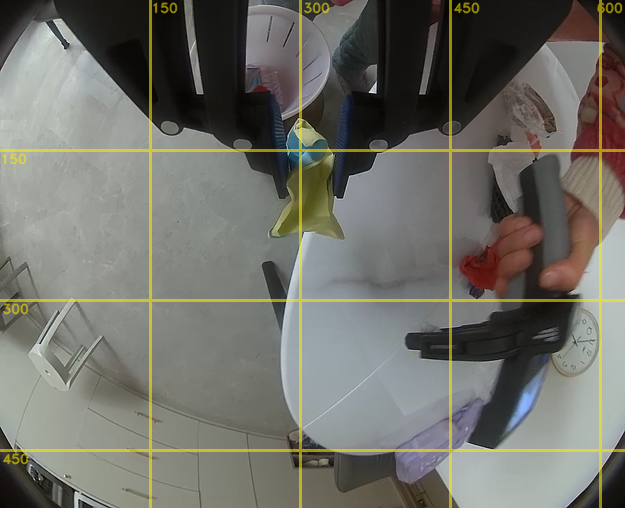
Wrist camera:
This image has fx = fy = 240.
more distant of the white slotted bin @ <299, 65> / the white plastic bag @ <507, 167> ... white slotted bin
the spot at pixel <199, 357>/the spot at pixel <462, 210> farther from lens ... spot at pixel <199, 357>
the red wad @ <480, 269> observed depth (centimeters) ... 23.9
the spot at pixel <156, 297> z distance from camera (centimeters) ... 93.8
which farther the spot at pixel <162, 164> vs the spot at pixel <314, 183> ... spot at pixel <162, 164>
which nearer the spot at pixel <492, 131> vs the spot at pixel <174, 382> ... spot at pixel <492, 131>
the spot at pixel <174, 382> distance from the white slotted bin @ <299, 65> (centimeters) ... 164.4
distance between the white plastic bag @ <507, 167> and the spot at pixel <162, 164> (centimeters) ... 100.1
